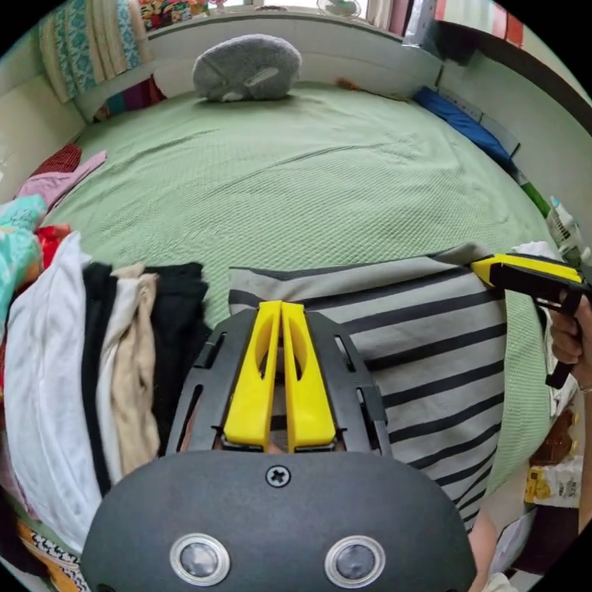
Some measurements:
### Checking: how far is point (278, 242) from my camera right now?
The range from the camera to point (278, 242) is 269 millimeters.

### Can you tell how far point (406, 219) is from the camera?
Measured from the camera, point (406, 219) is 317 millimeters away.

### which of point (123, 256) and point (447, 182) does the camera see from farther away
Between point (123, 256) and point (447, 182), the greater distance from the camera belongs to point (447, 182).

### Depth to point (392, 187), please.
The camera sees point (392, 187) at a depth of 355 millimeters.

### Quick one: depth of point (111, 284)?
Point (111, 284) is at a depth of 148 millimeters.

### Report the point-to-point distance between point (447, 182) and point (111, 284).
Measured point to point, point (447, 182) and point (111, 284) are 649 millimeters apart.

### Guess how far point (303, 158) is from the lens.
The camera sees point (303, 158) at a depth of 373 millimeters.

